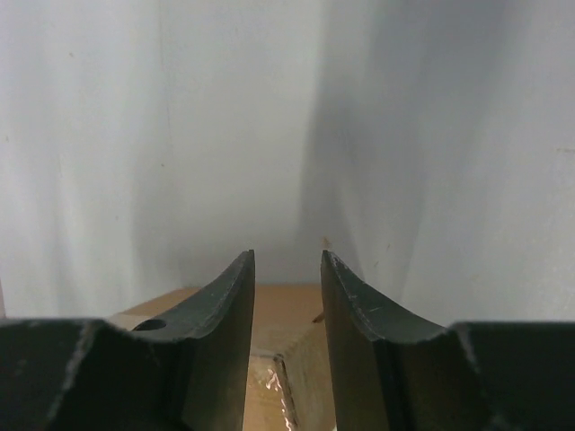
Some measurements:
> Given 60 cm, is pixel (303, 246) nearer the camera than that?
yes
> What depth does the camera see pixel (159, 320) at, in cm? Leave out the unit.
7.9
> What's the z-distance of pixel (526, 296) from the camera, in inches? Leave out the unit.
7.1
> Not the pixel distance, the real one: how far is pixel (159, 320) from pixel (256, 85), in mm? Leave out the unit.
203
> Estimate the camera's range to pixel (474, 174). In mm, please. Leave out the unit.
184
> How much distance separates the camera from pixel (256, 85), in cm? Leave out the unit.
24.9
